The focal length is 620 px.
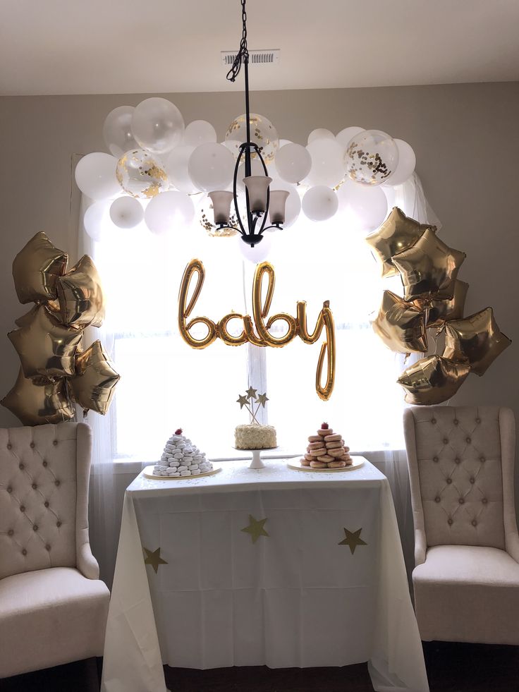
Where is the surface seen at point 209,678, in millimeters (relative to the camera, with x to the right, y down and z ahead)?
(-216, 1421, 2664)

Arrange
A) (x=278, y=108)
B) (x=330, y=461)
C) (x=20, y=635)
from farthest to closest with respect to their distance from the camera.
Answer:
(x=278, y=108)
(x=330, y=461)
(x=20, y=635)

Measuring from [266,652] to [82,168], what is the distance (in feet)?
7.15

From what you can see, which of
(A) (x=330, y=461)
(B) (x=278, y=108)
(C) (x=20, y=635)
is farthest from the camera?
(B) (x=278, y=108)

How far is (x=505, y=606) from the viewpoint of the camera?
2.40 meters

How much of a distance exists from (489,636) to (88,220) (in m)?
2.44

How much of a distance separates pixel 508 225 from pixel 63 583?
2.77m

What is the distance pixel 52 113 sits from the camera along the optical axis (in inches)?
128

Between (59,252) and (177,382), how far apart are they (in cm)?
91

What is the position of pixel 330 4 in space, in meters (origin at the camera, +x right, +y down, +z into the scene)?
(0.28, -1.35, 2.47)

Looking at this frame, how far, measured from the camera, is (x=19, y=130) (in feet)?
10.6

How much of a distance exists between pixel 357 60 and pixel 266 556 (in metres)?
2.32

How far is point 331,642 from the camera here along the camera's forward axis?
8.43ft

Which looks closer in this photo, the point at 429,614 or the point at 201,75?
the point at 429,614

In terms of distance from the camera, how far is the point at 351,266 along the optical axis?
3.29m

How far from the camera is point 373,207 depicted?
8.96 ft

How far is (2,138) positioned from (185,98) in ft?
3.20

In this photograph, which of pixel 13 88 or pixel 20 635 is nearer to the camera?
pixel 20 635

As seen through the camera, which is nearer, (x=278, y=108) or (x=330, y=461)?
(x=330, y=461)

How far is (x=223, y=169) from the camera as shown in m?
2.27

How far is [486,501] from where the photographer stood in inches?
113

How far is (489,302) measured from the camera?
330 cm

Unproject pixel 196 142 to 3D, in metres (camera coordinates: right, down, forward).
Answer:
(-0.27, -0.88, 2.69)
